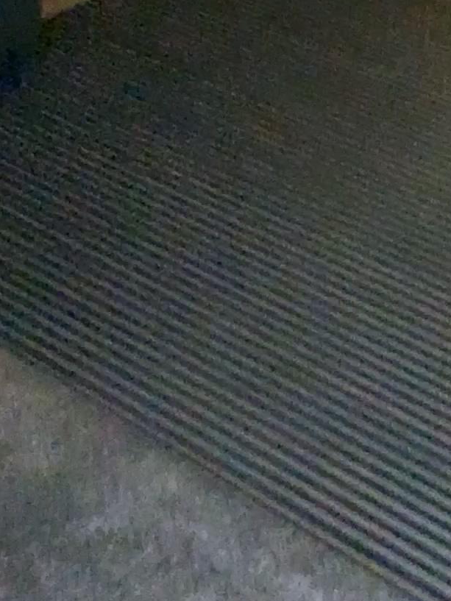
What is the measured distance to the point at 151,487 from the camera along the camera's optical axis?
1.92 metres

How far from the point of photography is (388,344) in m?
2.23

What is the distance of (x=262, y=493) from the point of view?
191 cm

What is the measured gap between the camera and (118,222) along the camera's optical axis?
2.50m

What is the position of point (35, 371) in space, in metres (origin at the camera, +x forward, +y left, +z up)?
(2.11, 0.34, -0.13)

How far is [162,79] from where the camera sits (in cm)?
300

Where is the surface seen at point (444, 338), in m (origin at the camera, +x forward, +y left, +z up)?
(2.25, -0.42, -0.07)

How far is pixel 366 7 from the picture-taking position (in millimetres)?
3395

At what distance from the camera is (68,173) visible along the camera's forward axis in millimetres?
2639

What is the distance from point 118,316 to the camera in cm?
225

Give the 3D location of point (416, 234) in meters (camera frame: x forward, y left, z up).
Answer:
(2.51, -0.41, 0.14)

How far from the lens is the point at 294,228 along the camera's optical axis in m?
2.51
